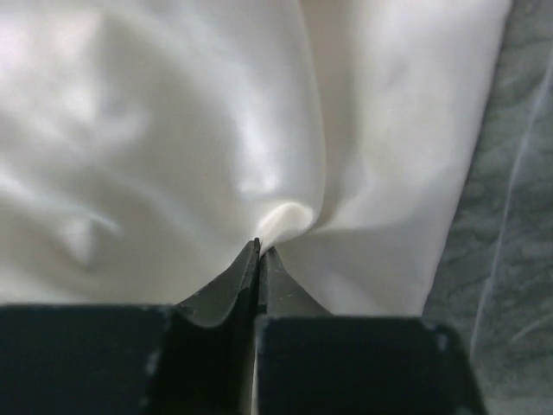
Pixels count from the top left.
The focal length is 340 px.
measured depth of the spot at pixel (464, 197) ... 0.126m
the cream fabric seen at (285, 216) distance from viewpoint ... 0.139m
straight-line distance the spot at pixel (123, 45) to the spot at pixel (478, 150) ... 0.143m
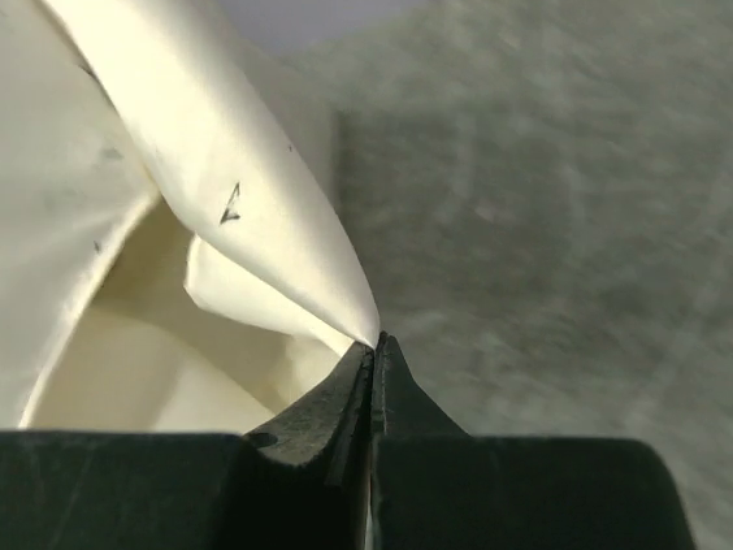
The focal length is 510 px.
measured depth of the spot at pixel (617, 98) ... 0.453m
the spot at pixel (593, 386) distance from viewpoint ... 0.404m
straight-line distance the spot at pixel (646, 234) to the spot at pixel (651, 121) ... 0.102m
